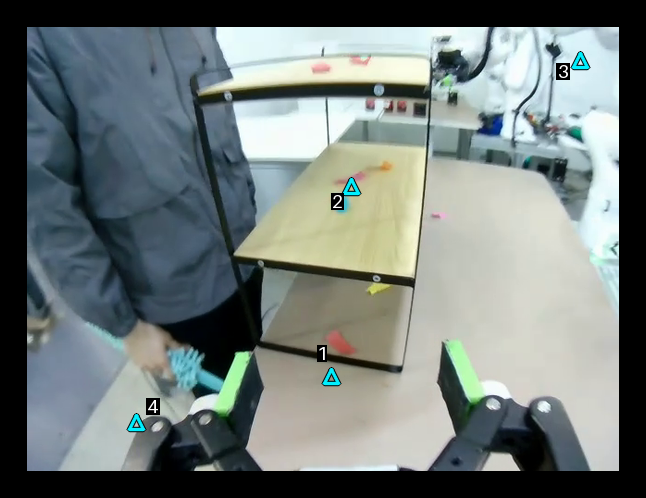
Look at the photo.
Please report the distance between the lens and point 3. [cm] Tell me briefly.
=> Depth: 229.2 centimeters.
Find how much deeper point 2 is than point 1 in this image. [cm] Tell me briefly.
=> Close to 6.9 centimeters.
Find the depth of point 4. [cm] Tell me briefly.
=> Depth: 114.0 centimeters.
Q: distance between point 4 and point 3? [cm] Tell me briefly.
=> About 451.6 centimeters.
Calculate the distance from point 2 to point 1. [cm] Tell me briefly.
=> The distance is about 27.0 centimeters.
